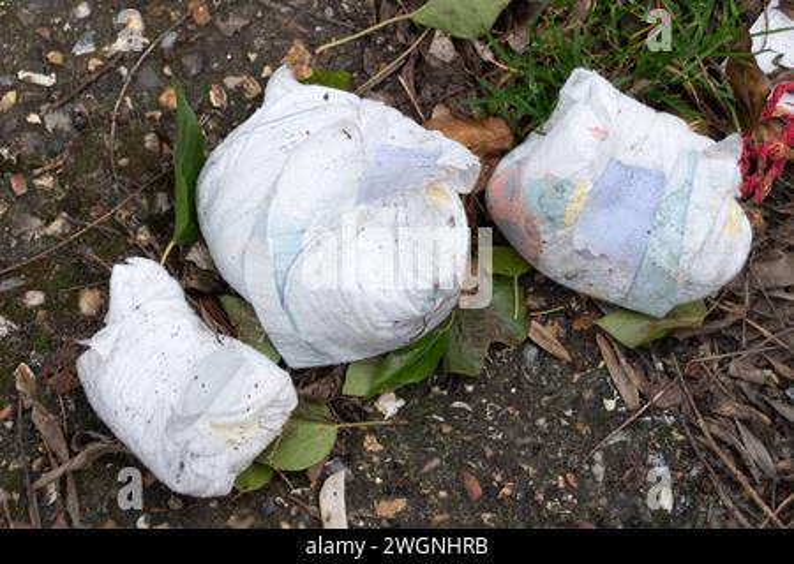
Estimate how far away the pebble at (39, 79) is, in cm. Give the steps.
Opposite edges: (16, 77), (56, 80)
Real span ~ 2.1 cm
Apparent span = sqrt((56 - 16)**2 + (80 - 77)**2) = 40 px
Focal length ~ 1660 px
Distance from the camera = focal length * real span / apparent span = 1660 * 2.1 / 40 = 87.2 cm
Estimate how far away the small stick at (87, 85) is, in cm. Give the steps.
Opposite edges: (47, 113), (124, 54)
Real span ~ 5.0 cm
Apparent span = sqrt((124 - 47)**2 + (113 - 54)**2) = 97 px
Distance from the camera = focal length * real span / apparent span = 1660 * 5.0 / 97 = 85.6 cm
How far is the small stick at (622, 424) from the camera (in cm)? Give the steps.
Opposite edges: (586, 457), (666, 390)
Real span ~ 5.2 cm
Apparent span = sqrt((666 - 586)**2 + (457 - 390)**2) = 104 px
Distance from the camera = focal length * real span / apparent span = 1660 * 5.2 / 104 = 83.0 cm
